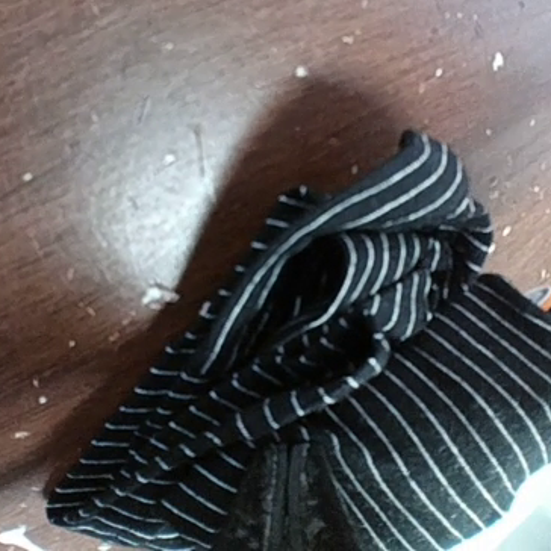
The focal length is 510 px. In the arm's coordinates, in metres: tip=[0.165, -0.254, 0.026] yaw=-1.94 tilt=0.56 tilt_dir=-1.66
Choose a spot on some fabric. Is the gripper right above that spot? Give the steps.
Fabric: pixel (364, 395)
Going straight down, the gripper lands at: (236, 406)
Gap right in the picture ≈ 0.016 m
Gap up in the picture ≈ 0.014 m
Picture right, in the arm's axes = (cos(yaw), sin(yaw)) = (cos(-1.94), sin(-1.94)) = (-0.361, -0.933)
Picture up, in the arm's axes = (-sin(yaw), cos(yaw)) = (0.933, -0.361)
Move = gap right × picture right + gap up × picture up = 0.016 × (-0.361, -0.933) + 0.014 × (0.933, -0.361) = (0.007, -0.020) m
New position = tip + move = (0.165, -0.254) + (0.007, -0.020) = (0.172, -0.274) m
Length of the move = √(0.007² + (-0.020)²) = 0.021 m
Lined up (within 0.02 m)? 0.021 ≥ 0.02, so no
